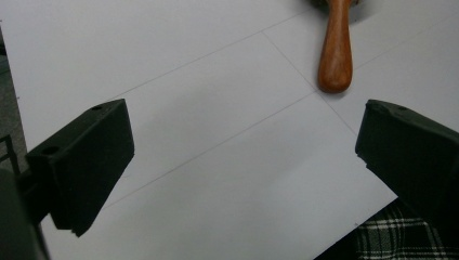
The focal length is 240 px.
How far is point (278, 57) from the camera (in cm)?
23.6
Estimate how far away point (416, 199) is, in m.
0.069
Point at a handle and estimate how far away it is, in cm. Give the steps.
Location: (335, 66)
Endpoints: (323, 46), (350, 46)
Span in the image = 350 - 323 = 27 px
True span: about 2.4 cm
Distance = focal length * true span / span in the image = 240 * 2.4 / 27 = 21.3 cm
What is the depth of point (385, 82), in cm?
22.0
